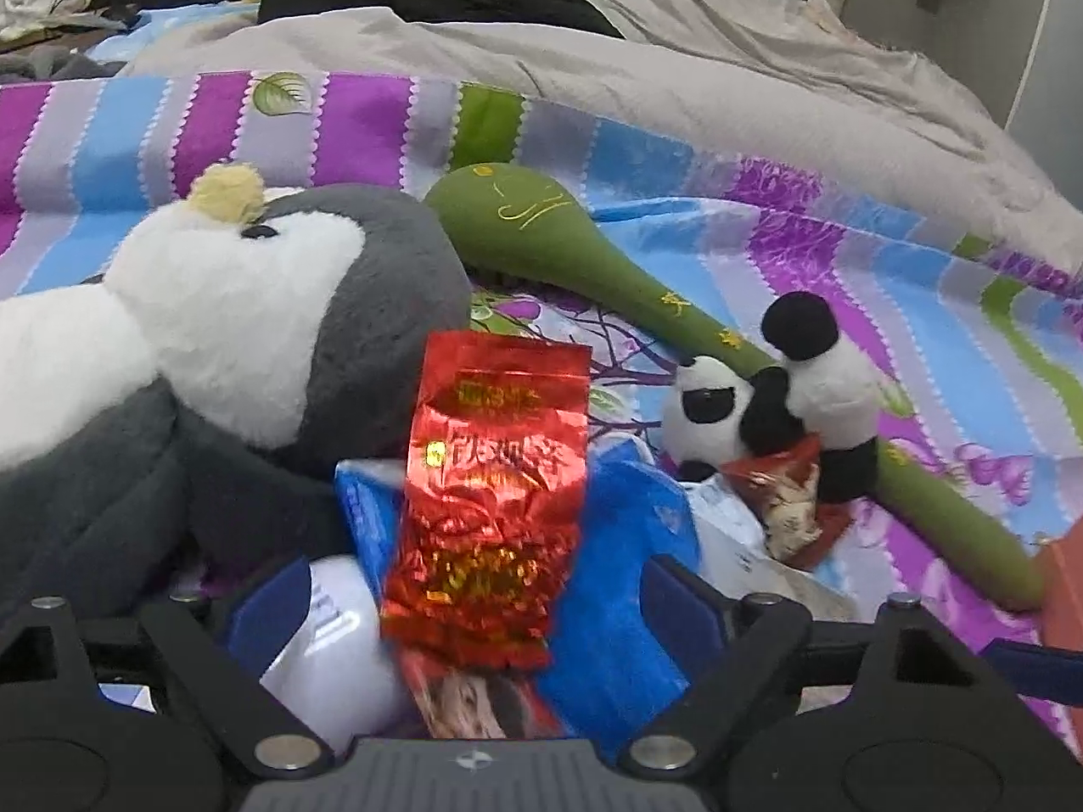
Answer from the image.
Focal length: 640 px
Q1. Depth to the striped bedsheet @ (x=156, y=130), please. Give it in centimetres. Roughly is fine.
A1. 40 centimetres.

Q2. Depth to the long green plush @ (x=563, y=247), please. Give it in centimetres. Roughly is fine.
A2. 37 centimetres.

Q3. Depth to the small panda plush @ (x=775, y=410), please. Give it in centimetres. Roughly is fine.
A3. 26 centimetres.

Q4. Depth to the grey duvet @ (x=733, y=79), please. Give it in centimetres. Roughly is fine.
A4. 48 centimetres.

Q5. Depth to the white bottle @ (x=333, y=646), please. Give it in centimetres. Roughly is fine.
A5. 18 centimetres.

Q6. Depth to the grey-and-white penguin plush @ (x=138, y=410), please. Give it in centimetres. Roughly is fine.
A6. 19 centimetres.

